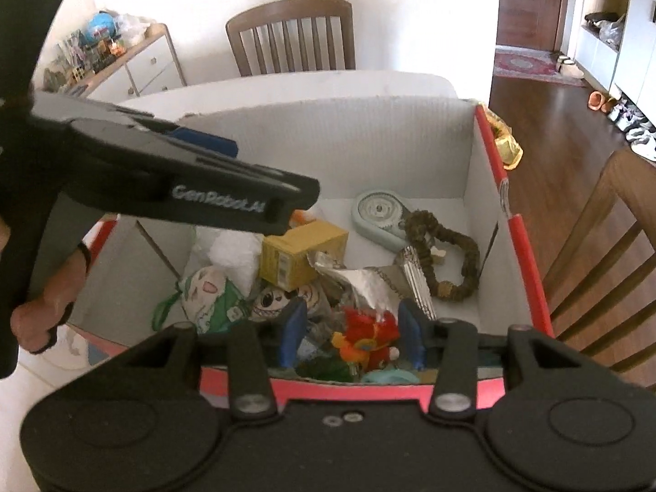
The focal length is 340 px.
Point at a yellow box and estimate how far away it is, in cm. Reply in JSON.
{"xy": [284, 264], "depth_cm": 22.5}
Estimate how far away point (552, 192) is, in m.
1.347
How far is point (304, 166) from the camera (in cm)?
31.3
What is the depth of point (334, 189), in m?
0.330
